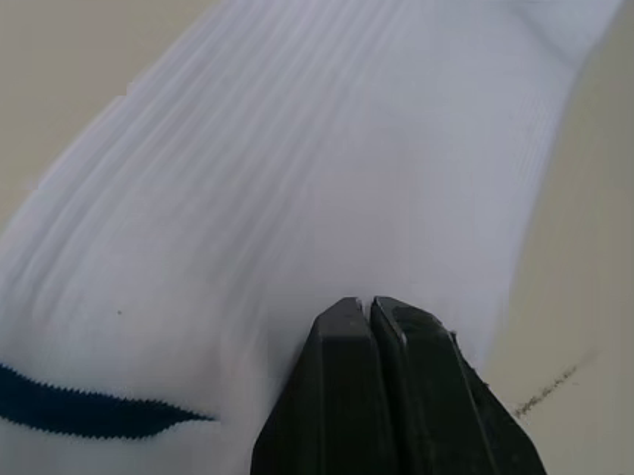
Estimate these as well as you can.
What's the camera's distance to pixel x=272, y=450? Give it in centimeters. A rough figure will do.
Estimated at 6 centimeters.
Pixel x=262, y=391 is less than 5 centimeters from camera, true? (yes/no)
No.
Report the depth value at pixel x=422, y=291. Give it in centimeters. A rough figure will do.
Somewhere near 11 centimeters.
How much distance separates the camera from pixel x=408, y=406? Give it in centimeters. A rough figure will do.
It's 6 centimeters away.
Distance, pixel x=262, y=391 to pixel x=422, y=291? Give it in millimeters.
~37 millimeters
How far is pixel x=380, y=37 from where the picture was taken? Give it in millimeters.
It's about 126 millimeters away.
